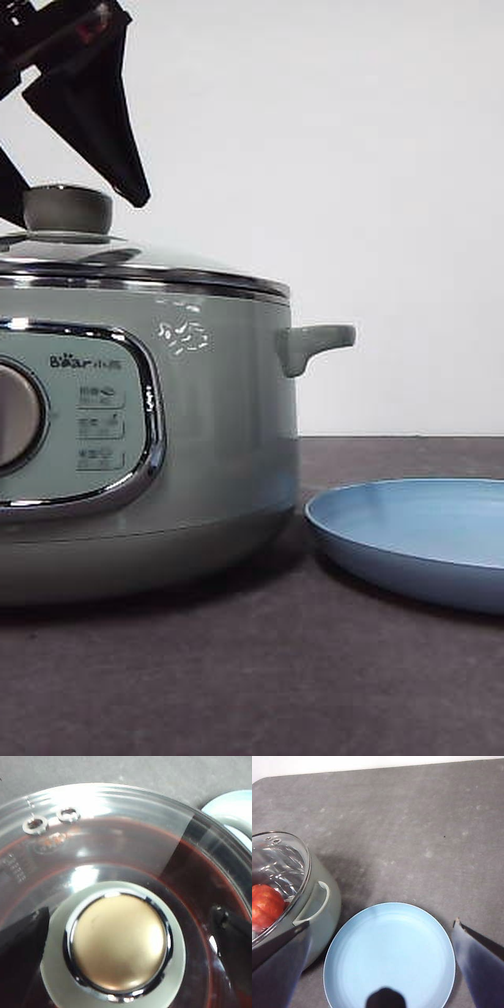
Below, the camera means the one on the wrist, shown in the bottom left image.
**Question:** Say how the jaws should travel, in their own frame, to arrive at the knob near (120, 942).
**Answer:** Left by 0.4 centimeters, then down by 0.2 centimeters, then back by 1.7 centimeters.

